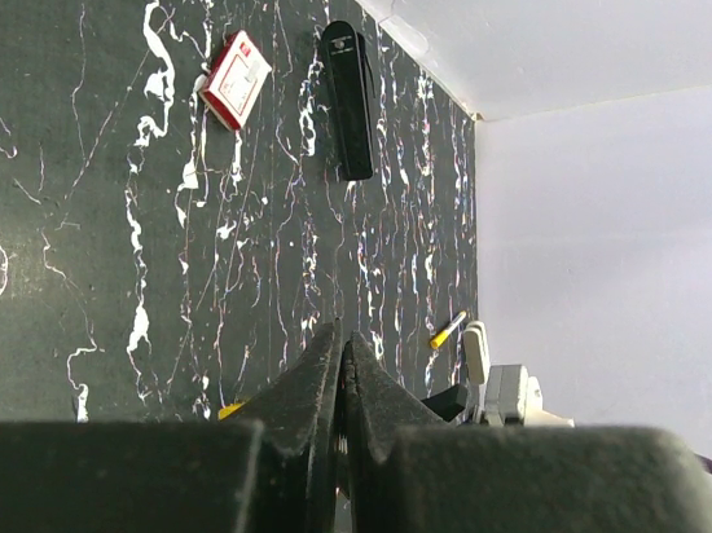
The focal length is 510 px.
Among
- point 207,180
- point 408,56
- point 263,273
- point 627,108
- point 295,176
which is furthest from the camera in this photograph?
point 627,108

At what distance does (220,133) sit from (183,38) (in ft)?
0.23

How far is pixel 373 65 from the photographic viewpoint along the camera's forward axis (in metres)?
0.60

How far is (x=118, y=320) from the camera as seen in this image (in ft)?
0.97

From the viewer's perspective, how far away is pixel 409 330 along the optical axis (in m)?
0.66

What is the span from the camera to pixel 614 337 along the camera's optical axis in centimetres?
84.4

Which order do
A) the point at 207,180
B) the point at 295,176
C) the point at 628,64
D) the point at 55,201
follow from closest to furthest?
the point at 55,201, the point at 207,180, the point at 295,176, the point at 628,64

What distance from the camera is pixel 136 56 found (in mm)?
315

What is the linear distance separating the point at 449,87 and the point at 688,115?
0.39 meters

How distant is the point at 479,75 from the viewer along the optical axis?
2.645 feet

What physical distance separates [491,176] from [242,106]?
27.20 inches

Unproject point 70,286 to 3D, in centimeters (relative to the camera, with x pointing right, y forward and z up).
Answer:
(-15.6, 27.2, -1.1)

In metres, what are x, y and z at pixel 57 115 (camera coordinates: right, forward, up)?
(-0.161, 0.269, 0.081)

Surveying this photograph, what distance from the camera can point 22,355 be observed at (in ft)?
0.81

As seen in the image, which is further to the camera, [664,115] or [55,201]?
[664,115]

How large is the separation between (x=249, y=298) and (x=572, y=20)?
1.857 feet

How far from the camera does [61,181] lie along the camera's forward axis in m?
0.27

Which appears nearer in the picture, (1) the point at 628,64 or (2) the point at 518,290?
(1) the point at 628,64

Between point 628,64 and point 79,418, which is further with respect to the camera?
point 628,64

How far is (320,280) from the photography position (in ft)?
1.59

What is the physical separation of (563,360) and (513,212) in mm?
279

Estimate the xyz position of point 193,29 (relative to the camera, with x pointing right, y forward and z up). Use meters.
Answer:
(-0.115, 0.357, 0.168)

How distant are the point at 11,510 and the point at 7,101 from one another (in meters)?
0.28
